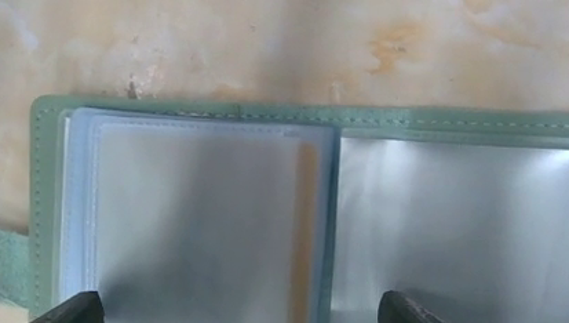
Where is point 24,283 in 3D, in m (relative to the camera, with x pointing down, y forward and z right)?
(0.038, 0.179, -0.081)

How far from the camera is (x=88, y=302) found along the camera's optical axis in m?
0.13

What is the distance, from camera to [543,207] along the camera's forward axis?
0.477 ft

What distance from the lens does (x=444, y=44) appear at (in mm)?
150

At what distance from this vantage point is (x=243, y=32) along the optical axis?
0.531 ft

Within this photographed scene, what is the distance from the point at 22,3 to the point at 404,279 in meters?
0.14

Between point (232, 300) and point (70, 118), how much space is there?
0.230 ft

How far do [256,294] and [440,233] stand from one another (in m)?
0.05

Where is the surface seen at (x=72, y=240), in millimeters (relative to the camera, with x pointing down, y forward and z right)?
(22, 158, -58)

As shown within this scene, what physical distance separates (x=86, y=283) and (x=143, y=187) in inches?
1.22

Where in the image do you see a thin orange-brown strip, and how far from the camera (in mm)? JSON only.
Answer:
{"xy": [301, 301], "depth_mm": 149}

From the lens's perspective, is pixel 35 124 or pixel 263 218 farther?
pixel 35 124

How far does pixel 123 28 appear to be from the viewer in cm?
17.0

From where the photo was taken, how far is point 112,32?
171 mm

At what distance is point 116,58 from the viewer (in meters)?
0.17

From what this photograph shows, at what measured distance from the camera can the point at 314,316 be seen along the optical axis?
151 millimetres

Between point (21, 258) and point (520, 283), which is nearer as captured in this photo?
point (520, 283)

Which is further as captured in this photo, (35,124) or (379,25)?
(35,124)
